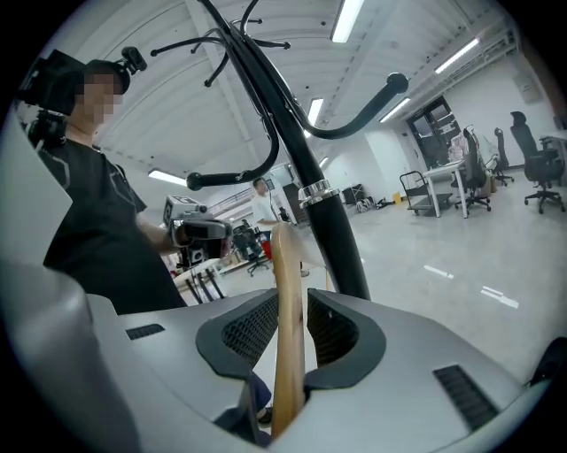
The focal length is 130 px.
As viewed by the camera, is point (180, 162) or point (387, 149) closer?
point (180, 162)

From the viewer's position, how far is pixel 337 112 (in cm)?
241.7

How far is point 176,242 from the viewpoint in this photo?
25.4 cm

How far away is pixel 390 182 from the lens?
3236 mm

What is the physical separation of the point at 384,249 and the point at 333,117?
3.002 meters

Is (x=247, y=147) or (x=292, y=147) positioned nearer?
(x=292, y=147)

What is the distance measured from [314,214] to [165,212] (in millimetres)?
349

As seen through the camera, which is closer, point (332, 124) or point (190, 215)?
point (190, 215)

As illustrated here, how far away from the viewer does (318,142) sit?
3.745 meters

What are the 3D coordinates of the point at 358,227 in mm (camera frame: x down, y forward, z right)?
(88, 2911, 1624)

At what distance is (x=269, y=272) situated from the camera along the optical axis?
2639mm

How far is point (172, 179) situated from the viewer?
194.4 cm

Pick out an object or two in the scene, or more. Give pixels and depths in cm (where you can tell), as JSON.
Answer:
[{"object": "pole", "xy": [332, 230], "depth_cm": 16.3}, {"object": "hanger", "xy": [288, 292]}]

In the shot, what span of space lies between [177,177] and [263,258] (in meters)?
2.741

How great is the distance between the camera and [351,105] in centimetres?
227.5

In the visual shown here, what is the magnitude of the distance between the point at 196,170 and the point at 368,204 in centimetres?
508.0

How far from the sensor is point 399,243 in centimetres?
154.6

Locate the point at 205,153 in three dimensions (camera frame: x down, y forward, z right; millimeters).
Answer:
(-1513, 2390, -1788)
